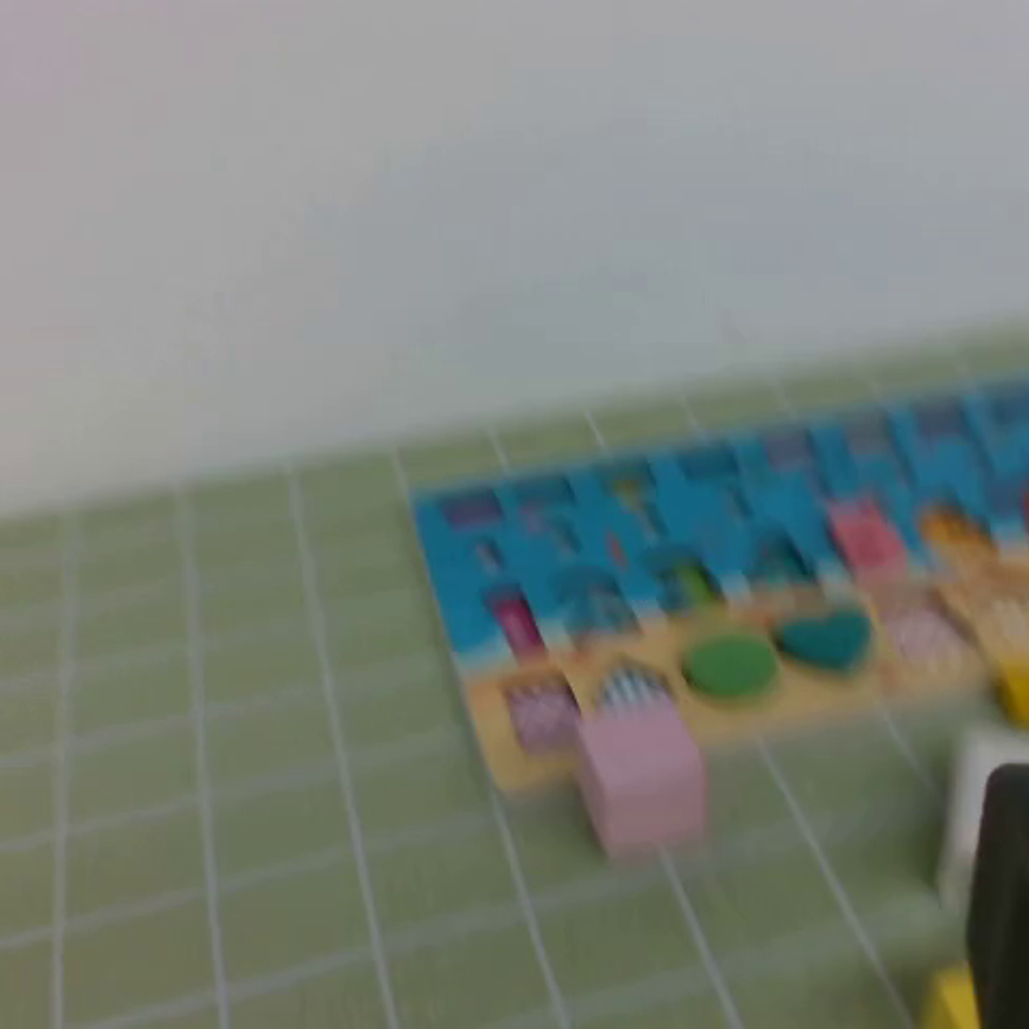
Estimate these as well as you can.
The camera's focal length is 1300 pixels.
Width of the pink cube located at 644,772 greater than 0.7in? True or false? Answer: True.
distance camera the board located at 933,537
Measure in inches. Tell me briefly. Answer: In camera coordinates, the board located at 933,537 has a depth of 22.9in.
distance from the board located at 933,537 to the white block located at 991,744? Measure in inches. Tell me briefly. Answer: Going straight from the board located at 933,537 to the white block located at 991,744 covers 5.5in.
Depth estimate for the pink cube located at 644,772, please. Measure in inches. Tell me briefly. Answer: The distance from the camera to the pink cube located at 644,772 is 16.7in.
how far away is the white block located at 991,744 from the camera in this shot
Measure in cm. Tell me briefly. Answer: The white block located at 991,744 appears at a camera distance of 46.2cm.
